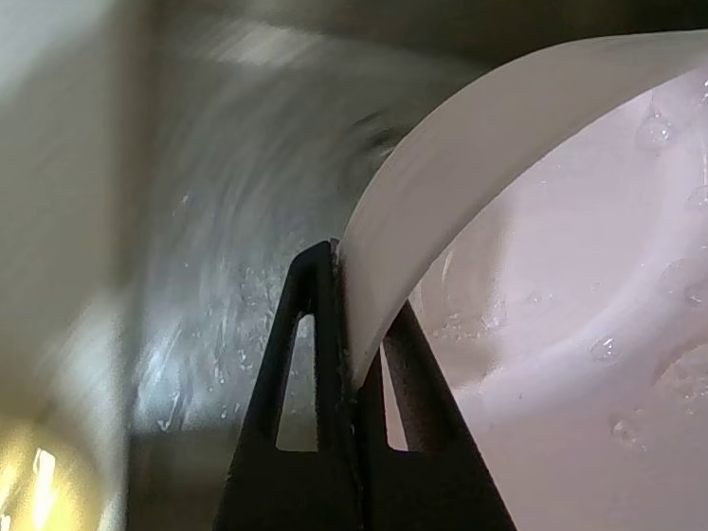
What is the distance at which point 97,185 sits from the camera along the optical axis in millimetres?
486

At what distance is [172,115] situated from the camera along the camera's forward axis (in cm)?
51.1

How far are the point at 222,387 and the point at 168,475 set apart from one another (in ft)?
0.288

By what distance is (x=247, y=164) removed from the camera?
540 mm

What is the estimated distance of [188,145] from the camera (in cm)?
51.8

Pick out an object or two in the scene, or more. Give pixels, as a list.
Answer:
- wet pink bowl (643, 323)

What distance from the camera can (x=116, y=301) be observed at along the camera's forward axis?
1.611ft

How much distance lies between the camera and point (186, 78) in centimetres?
51.5

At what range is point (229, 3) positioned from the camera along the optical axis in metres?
0.513

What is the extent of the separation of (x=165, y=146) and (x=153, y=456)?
0.265m

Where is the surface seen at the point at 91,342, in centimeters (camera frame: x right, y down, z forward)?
(-21.4, 6.3, 47.7)

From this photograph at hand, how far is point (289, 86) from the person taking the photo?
55.4 centimetres

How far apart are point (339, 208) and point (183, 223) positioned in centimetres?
14.4

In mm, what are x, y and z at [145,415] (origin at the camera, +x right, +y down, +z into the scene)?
(-178, 128, 501)

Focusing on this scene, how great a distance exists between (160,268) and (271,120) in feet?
0.537
